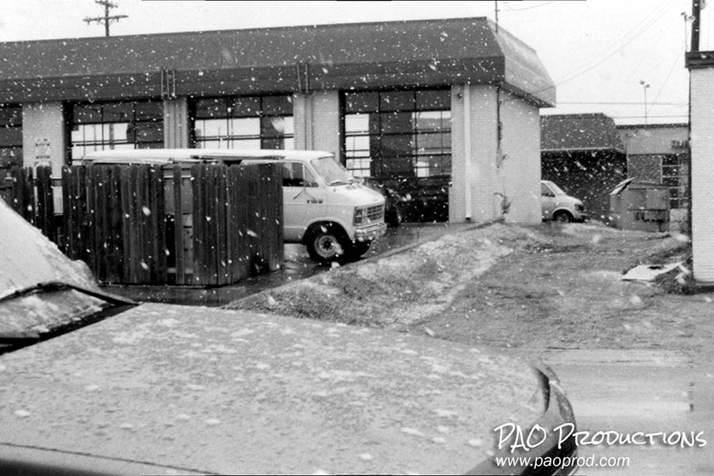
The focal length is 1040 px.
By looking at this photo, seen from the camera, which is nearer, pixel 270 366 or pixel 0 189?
pixel 270 366

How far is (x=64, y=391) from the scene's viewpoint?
2814 millimetres

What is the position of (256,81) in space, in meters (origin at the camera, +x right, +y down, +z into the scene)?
(-2.88, -4.49, 29.83)

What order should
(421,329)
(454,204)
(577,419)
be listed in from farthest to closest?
1. (454,204)
2. (421,329)
3. (577,419)

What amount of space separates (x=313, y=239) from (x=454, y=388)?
1602 cm

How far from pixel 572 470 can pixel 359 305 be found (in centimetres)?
1149

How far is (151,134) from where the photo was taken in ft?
107

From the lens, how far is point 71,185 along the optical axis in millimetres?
15328

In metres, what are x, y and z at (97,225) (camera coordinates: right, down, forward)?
(-3.77, -0.18, 15.16)

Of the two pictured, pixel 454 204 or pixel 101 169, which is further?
pixel 454 204

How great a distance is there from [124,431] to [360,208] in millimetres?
16371

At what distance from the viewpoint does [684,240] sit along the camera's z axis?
2250 centimetres

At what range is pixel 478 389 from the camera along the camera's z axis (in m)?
3.05

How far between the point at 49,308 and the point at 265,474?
1517mm

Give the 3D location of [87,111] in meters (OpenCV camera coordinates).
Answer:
(-8.37, -3.93, 32.31)

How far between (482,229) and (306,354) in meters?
23.6

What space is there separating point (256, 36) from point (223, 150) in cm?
1243

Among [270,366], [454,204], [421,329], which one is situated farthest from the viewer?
[454,204]

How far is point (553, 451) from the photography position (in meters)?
2.86

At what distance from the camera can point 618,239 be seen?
2695 centimetres

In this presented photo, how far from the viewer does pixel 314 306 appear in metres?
13.5

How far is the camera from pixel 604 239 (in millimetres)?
27234
